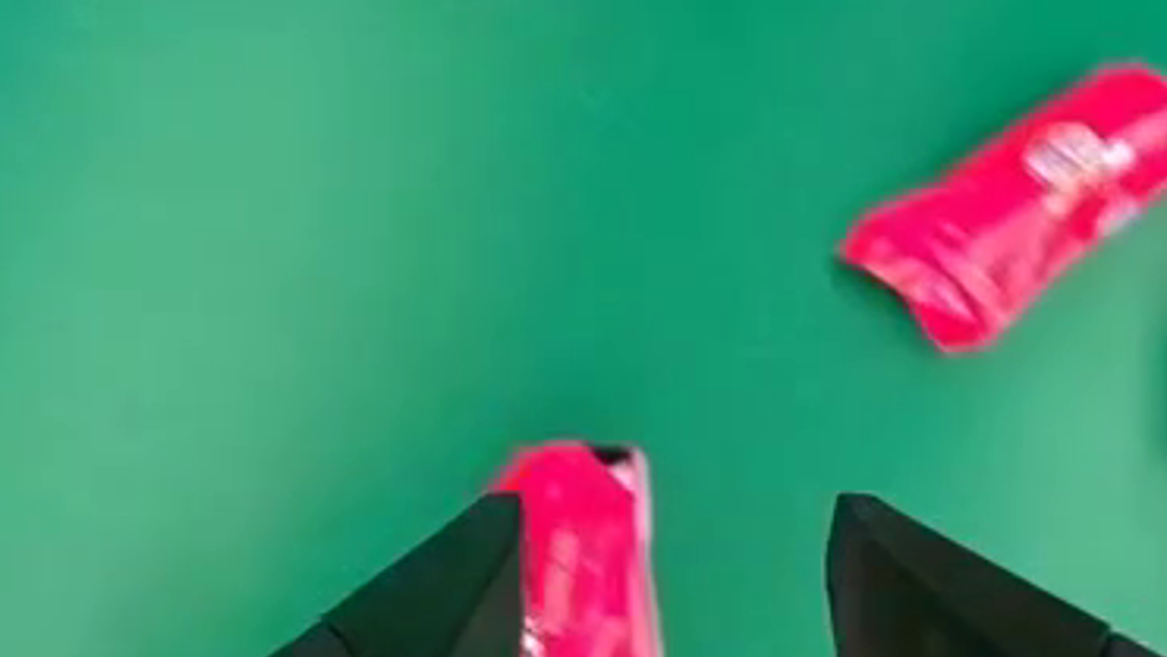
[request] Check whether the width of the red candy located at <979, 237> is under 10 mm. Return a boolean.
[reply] False
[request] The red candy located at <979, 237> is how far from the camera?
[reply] 202 mm
